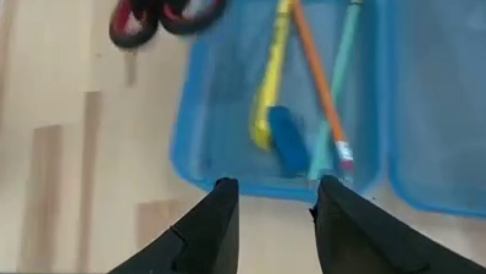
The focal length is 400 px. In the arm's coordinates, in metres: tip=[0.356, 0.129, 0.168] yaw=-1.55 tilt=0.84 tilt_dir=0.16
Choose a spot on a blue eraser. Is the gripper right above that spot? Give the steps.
Blue eraser: pixel (291, 149)
Spot straight below the gripper: (295, 272)
Gap right in the image: about 0.003 m
Gap up in the image: about 0.083 m
Image right, in the arm's axes = (cos(yaw), sin(yaw)) = (cos(-1.55), sin(-1.55)) = (0.021, -1.000)
Image up, in the arm's axes = (-sin(yaw), cos(yaw)) = (1.000, 0.021)
Move = gap right * image right + gap up * image up = 0.003 * (0.021, -1.000) + 0.083 * (1.000, 0.021) = (0.083, -0.001) m
New position = tip + move = (0.356, 0.129) + (0.083, -0.001) = (0.439, 0.128) m
Length of the move = sqrt(0.083^2 + (-0.001)^2) = 0.083 m
Lined up (within 0.02 m)? 0.083 >= 0.02, so no
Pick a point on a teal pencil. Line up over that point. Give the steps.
Teal pencil: pixel (321, 158)
Spot straight below the gripper: (295, 272)
Gap right in the image: about 0.024 m
Gap up in the image: about 0.078 m
Image right, in the arm's axes = (cos(yaw), sin(yaw)) = (cos(-1.55), sin(-1.55)) = (0.021, -1.000)
Image up, in the arm's axes = (-sin(yaw), cos(yaw)) = (1.000, 0.021)
Move = gap right * image right + gap up * image up = 0.024 * (0.021, -1.000) + 0.078 * (1.000, 0.021) = (0.079, -0.022) m
New position = tip + move = (0.356, 0.129) + (0.079, -0.022) = (0.435, 0.107) m
Length of the move = sqrt(0.079^2 + (-0.022)^2) = 0.082 m
Lined up before the move (within 0.02 m)? 0.082 >= 0.02, so no
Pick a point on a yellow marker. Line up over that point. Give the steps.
Yellow marker: pixel (266, 96)
Spot straight below the gripper: (295, 272)
Gap right in the image: about -0.013 m
Gap up in the image: about 0.125 m
Image right, in the arm's axes = (cos(yaw), sin(yaw)) = (cos(-1.55), sin(-1.55)) = (0.021, -1.000)
Image up, in the arm's axes = (-sin(yaw), cos(yaw)) = (1.000, 0.021)
Move = gap right * image right + gap up * image up = -0.013 * (0.021, -1.000) + 0.125 * (1.000, 0.021) = (0.125, 0.016) m
New position = tip + move = (0.356, 0.129) + (0.125, 0.016) = (0.481, 0.145) m
Length of the move = sqrt(0.125^2 + 0.016^2) = 0.126 m
Lined up before the move (within 0.02 m)? 0.126 >= 0.02, so no
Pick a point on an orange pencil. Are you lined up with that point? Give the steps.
Orange pencil: pixel (307, 39)
Spot straight below the gripper: (295, 272)
Gap right in the image: about 0.021 m
Gap up in the image: about 0.179 m
Image right, in the arm's axes = (cos(yaw), sin(yaw)) = (cos(-1.55), sin(-1.55)) = (0.021, -1.000)
Image up, in the arm's axes = (-sin(yaw), cos(yaw)) = (1.000, 0.021)
Move = gap right * image right + gap up * image up = 0.021 * (0.021, -1.000) + 0.179 * (1.000, 0.021) = (0.179, -0.017) m
New position = tip + move = (0.356, 0.129) + (0.179, -0.017) = (0.535, 0.112) m
Length of the move = sqrt(0.179^2 + (-0.017)^2) = 0.180 m
Lined up (within 0.02 m)? 0.180 >= 0.02, so no
